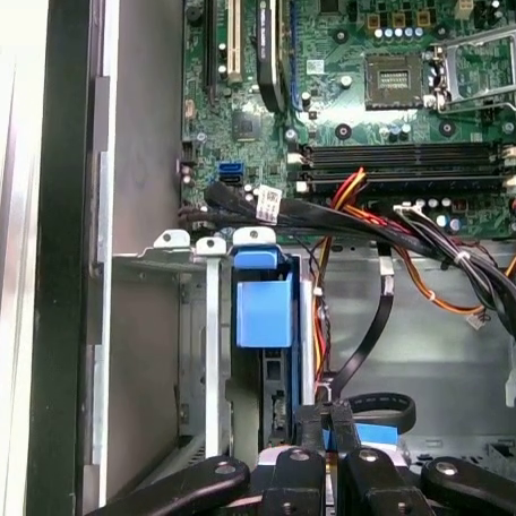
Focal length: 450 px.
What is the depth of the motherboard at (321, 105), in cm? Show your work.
Actual size ≈ 22.8 cm
Endpoints: (183, 105), (501, 105)
Size in the image = 501 − 183 = 318 px
Distance = focal length × actual size / size in the image = 450 × 22.8 / 318 = 32.3 cm
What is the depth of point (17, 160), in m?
0.361
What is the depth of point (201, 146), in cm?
33.2
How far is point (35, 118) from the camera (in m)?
0.364
